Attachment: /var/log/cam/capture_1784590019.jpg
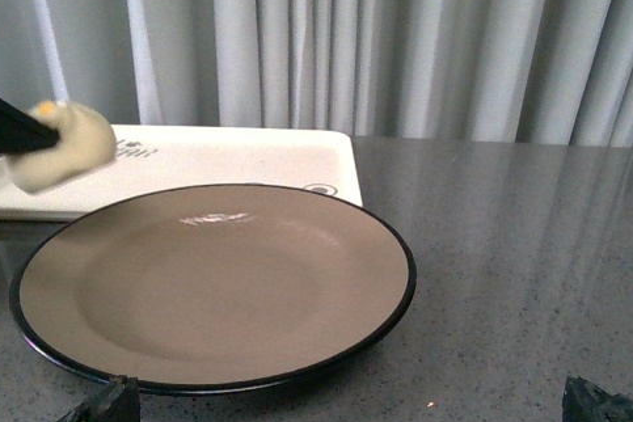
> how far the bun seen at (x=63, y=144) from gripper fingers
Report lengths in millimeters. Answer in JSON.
{"value_mm": 248}
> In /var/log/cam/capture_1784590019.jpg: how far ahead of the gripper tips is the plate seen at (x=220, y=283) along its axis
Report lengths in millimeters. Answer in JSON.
{"value_mm": 225}
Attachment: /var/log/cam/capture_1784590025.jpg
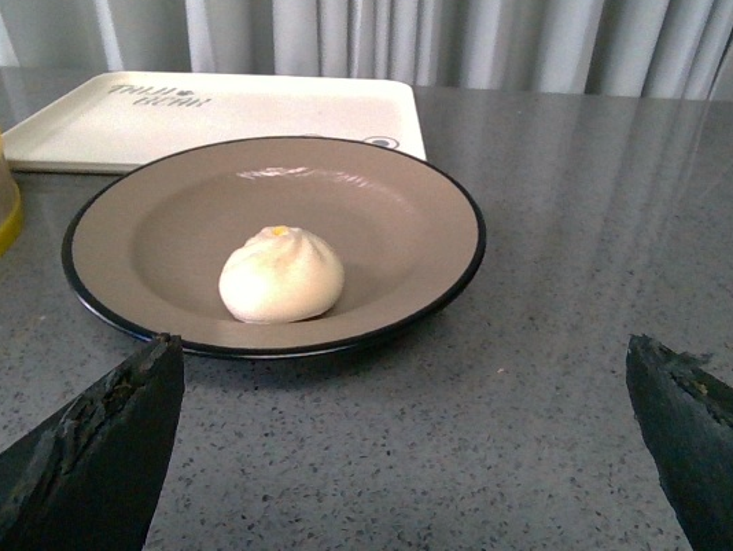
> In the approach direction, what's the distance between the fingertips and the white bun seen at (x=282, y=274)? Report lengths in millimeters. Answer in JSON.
{"value_mm": 120}
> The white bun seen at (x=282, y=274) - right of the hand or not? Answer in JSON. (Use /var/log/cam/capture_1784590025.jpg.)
{"value": false}
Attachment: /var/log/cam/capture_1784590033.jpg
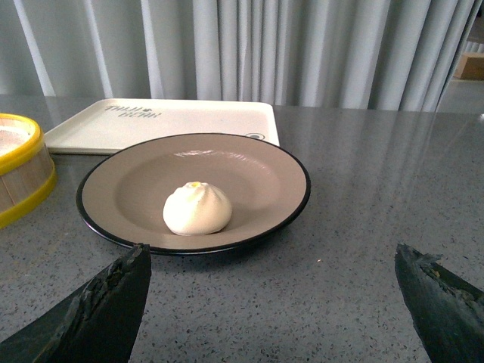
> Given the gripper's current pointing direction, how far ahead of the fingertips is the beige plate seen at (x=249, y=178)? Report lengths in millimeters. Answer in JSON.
{"value_mm": 235}
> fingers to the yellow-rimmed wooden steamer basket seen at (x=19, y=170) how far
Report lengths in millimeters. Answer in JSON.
{"value_mm": 325}
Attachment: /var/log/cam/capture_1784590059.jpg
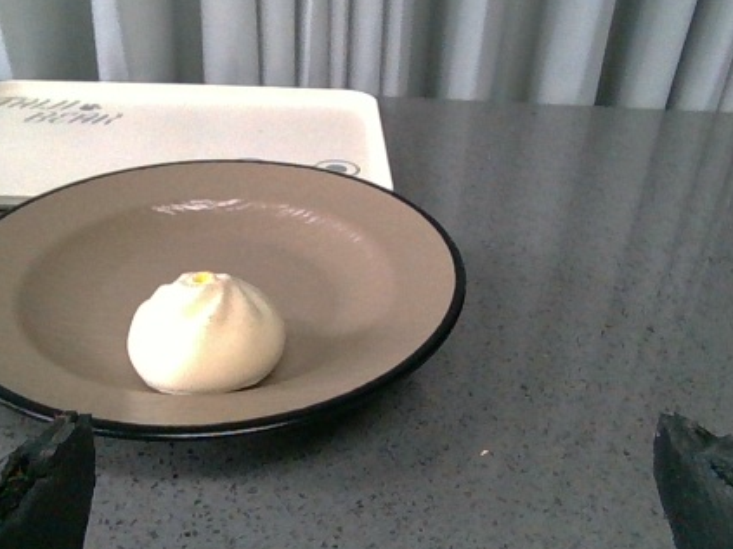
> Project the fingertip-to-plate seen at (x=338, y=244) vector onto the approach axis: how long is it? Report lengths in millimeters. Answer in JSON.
{"value_mm": 241}
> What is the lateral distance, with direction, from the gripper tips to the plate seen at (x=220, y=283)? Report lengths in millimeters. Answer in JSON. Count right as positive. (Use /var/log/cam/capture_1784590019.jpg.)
{"right_mm": -60}
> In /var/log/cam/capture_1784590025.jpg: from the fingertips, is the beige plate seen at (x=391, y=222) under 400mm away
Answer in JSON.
{"value": true}
